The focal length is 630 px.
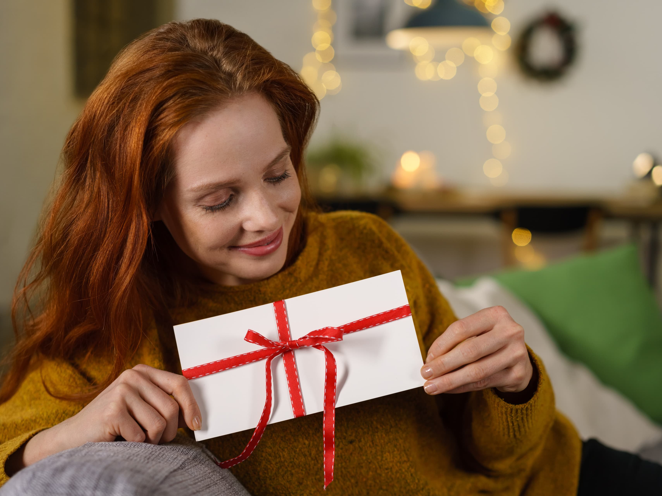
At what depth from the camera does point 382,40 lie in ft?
15.5

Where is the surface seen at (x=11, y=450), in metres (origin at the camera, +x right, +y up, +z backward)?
(-0.39, -0.25, -0.76)

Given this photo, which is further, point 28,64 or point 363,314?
point 28,64

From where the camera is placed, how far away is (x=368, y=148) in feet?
15.7

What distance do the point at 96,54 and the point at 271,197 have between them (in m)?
4.21

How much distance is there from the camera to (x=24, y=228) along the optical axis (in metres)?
4.03

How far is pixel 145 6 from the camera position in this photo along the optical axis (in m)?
4.98

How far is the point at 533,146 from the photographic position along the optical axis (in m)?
4.60

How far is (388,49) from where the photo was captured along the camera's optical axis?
4724 mm

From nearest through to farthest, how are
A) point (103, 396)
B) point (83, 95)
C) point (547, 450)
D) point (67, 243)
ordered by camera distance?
1. point (103, 396)
2. point (67, 243)
3. point (547, 450)
4. point (83, 95)

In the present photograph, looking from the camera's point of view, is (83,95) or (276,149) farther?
(83,95)

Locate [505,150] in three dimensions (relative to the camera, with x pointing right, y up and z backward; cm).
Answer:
(128, 72, -464)

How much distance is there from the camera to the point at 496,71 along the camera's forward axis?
15.1 feet

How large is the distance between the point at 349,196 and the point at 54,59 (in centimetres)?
219

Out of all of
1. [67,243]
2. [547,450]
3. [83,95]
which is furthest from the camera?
[83,95]

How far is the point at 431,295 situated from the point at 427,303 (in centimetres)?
2

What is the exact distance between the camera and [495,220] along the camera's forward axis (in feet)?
14.8

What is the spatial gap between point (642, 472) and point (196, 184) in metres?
0.87

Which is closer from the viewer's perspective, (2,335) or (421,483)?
(421,483)

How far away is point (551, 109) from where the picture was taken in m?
4.55

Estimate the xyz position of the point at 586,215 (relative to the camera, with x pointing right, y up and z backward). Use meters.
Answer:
(1.50, 0.19, -3.70)

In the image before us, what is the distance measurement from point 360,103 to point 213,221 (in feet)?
13.6

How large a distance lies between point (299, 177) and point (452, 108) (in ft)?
12.7
